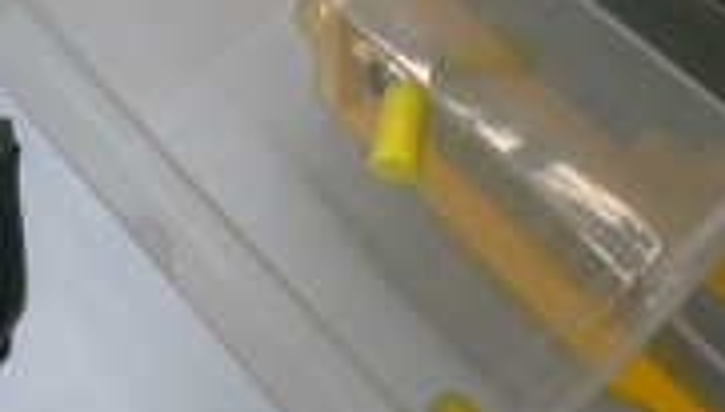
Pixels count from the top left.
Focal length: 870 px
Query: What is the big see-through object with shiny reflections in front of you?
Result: A clear plastic container
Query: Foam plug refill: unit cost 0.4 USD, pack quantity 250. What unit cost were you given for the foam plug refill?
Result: The unit cost is 0.4 USD.
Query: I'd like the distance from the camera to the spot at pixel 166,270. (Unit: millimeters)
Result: 132 mm
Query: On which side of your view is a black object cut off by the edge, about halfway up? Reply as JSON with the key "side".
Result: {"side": "left"}
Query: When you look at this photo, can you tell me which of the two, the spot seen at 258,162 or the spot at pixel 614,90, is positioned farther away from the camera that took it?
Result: The spot seen at 258,162
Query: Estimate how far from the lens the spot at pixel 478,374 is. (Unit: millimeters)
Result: 319 mm
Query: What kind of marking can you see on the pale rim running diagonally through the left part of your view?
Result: Small, faint, illegible marking
